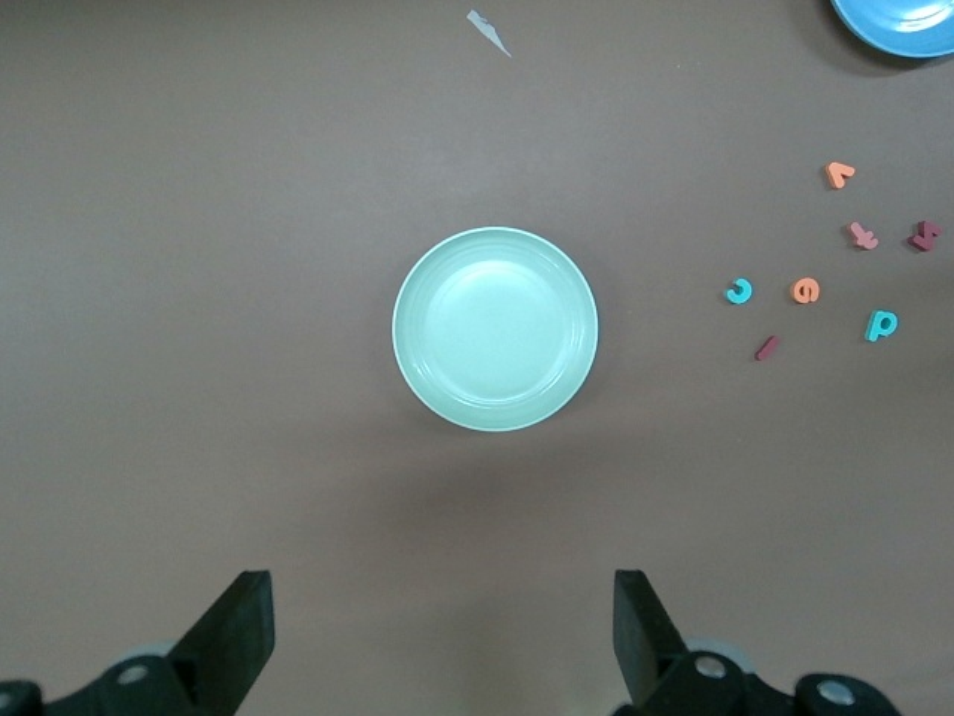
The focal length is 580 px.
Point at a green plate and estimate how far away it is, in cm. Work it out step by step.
Pixel: (495, 309)
Endpoints: (392, 328), (596, 328)
Span in the image = 596 - 392 = 204 px
Real span: about 19.6 cm
Depth = focal length * real span / span in the image = 580 * 19.6 / 204 = 55.7 cm
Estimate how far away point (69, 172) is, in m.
0.549
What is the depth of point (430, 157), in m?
0.552
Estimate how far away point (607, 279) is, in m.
0.573
